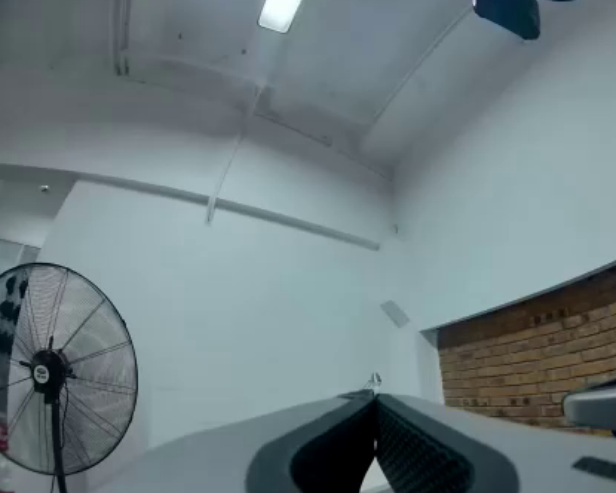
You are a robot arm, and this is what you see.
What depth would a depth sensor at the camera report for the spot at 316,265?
4.8 ft.
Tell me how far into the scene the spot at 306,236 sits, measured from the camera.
5.1 ft.
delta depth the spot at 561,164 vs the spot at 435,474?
2.0 ft.
